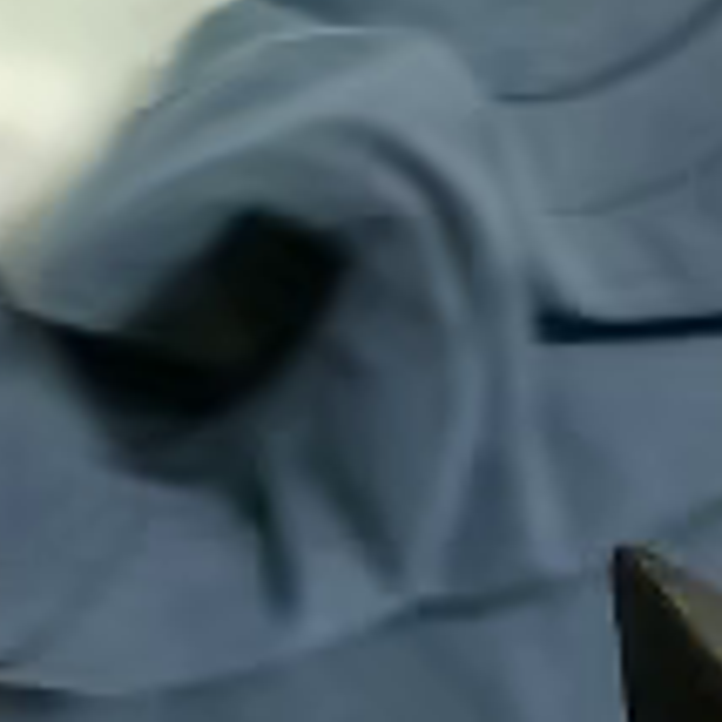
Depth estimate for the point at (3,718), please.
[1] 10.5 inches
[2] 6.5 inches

1

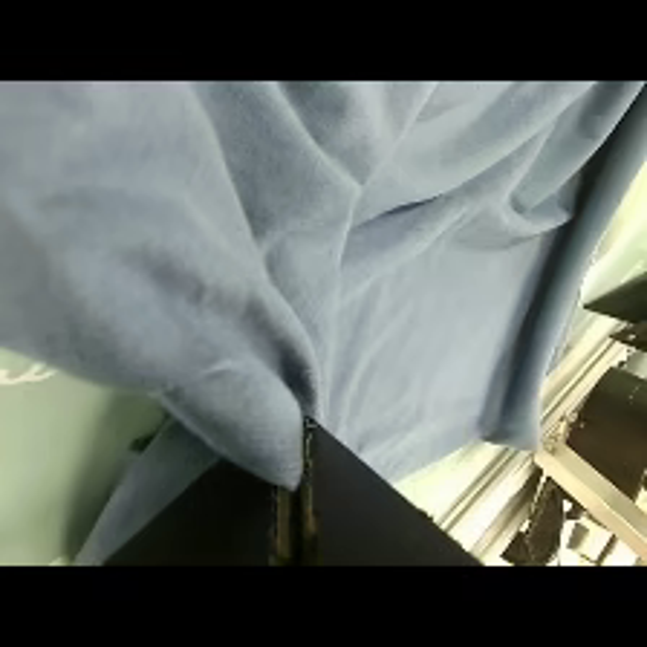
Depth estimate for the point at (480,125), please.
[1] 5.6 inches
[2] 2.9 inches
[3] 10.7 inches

3

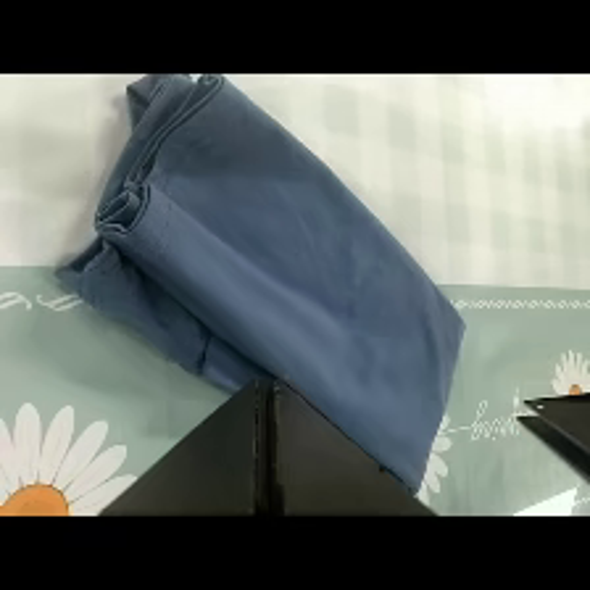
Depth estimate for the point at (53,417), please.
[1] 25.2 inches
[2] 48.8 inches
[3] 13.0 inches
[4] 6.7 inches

3

